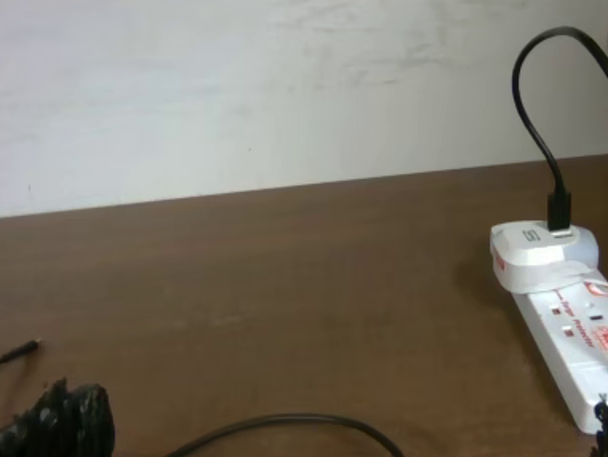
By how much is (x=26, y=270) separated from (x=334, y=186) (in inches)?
13.06

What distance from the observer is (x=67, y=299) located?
47.9cm

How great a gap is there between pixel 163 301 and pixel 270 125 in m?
0.245

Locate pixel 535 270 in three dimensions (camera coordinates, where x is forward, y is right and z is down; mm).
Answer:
(340, 159, 29)

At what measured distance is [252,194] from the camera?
2.068ft

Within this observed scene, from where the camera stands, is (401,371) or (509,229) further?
(509,229)

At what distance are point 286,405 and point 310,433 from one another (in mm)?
29

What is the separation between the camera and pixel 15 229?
630 mm

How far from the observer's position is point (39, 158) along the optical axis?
0.632 m

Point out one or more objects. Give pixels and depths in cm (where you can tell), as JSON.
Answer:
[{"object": "white wall", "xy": [259, 51], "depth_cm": 56.3}, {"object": "cable", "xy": [305, 417]}, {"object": "socket", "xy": [599, 347], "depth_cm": 29.4}]

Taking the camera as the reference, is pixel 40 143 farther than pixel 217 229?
Yes

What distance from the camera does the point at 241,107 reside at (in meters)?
0.594

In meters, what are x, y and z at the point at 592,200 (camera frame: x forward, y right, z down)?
(0.506, 0.300, -0.029)

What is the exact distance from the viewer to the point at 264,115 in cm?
59.7

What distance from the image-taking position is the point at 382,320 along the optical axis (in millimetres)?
389

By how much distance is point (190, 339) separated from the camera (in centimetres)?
40.5

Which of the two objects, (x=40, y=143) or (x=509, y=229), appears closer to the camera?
(x=509, y=229)

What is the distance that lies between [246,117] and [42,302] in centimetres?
27.8
